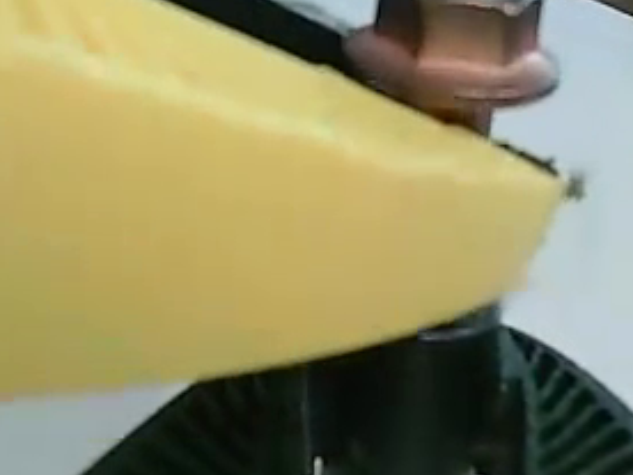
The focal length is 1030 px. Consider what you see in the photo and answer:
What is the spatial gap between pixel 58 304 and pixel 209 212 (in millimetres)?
12

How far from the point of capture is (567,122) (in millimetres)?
407

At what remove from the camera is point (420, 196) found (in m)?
0.087

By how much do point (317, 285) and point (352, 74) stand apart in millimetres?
32

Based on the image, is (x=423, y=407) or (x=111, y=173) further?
(x=423, y=407)

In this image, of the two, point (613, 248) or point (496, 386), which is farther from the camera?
point (613, 248)

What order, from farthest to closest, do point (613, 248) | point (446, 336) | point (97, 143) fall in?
1. point (613, 248)
2. point (446, 336)
3. point (97, 143)

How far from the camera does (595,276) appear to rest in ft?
1.091

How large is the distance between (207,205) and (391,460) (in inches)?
2.21

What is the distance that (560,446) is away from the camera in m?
0.104

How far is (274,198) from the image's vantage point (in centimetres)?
7.6

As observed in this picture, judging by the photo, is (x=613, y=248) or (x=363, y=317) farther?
(x=613, y=248)

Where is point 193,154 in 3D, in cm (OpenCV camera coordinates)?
(-0.8, -0.6, 7.1)

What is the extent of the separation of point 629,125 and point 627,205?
0.199 ft

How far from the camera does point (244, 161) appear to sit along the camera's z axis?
73 mm

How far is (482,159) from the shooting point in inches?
3.82

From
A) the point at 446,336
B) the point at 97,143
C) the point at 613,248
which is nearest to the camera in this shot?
the point at 97,143

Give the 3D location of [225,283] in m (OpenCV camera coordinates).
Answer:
(-0.006, 0.003, 0.076)

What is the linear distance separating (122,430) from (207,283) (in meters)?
0.201

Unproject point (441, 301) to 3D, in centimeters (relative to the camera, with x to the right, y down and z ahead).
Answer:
(1.2, 0.6, 9.5)

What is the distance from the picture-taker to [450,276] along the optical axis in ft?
0.312

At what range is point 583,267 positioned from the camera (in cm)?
33.6

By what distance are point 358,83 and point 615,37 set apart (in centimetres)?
40.7
